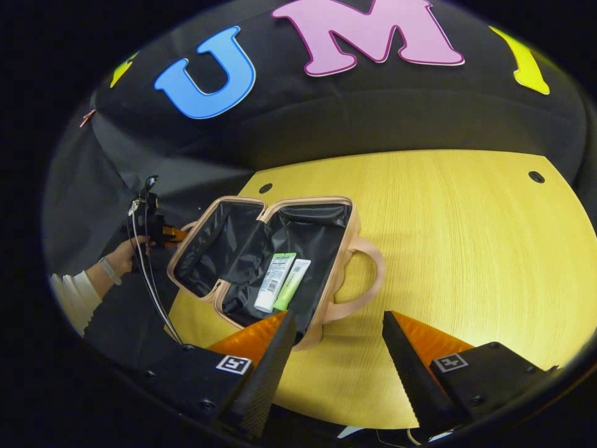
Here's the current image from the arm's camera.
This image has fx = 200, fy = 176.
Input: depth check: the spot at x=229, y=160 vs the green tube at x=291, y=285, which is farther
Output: The spot at x=229, y=160.
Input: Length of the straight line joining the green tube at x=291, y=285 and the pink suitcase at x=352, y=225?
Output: 17.4 cm.
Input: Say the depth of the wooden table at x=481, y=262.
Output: 23.5 cm.
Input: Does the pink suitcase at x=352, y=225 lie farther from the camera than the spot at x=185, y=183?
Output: No.
